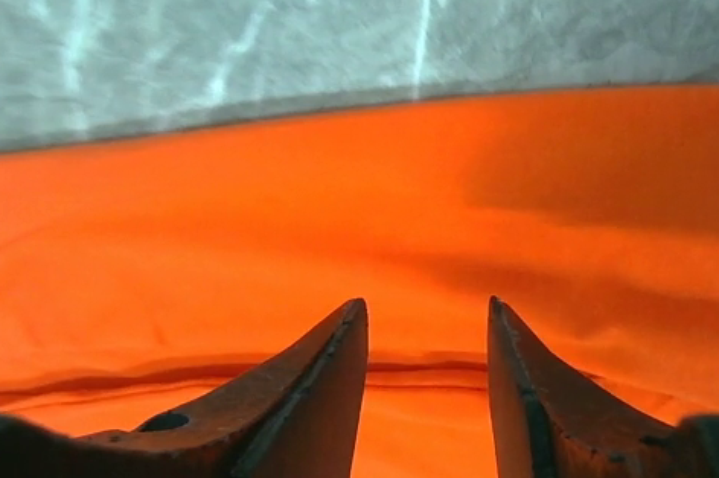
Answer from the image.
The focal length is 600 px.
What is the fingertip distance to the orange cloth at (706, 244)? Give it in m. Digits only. 0.083
